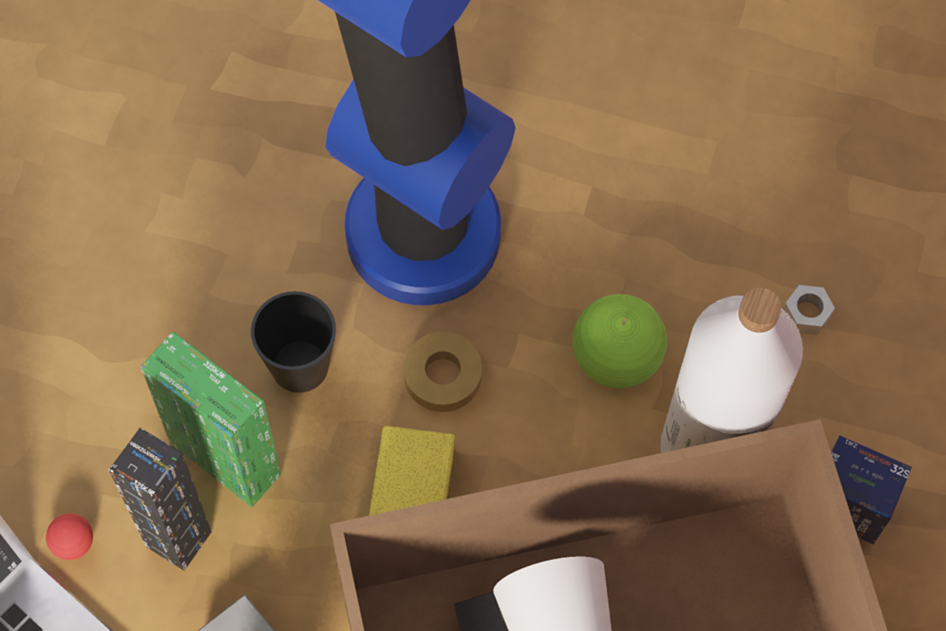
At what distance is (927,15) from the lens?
1.930 metres

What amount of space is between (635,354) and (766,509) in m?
0.179

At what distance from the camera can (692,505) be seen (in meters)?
1.691

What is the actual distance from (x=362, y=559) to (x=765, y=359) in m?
0.374

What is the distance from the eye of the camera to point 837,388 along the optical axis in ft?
5.816

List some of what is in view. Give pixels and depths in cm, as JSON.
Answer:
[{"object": "sponge", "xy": [412, 468], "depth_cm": 170.1}, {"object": "bottle", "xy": [734, 372], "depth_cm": 150.5}]

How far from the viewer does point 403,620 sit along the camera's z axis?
5.513 feet

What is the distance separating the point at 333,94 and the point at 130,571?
49.8cm

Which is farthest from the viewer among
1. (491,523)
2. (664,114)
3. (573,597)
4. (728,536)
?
(664,114)

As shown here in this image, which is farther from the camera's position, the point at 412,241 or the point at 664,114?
the point at 664,114

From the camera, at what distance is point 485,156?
162.8cm

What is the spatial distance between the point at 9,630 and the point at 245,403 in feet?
0.999

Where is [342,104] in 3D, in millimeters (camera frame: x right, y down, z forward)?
(-107, -173, 1614)

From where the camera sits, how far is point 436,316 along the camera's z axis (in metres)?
1.796

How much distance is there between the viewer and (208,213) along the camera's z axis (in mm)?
1835

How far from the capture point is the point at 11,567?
5.480 feet

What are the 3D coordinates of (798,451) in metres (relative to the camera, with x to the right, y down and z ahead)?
(0.267, 0.112, 1.617)

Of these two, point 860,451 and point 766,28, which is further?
point 766,28
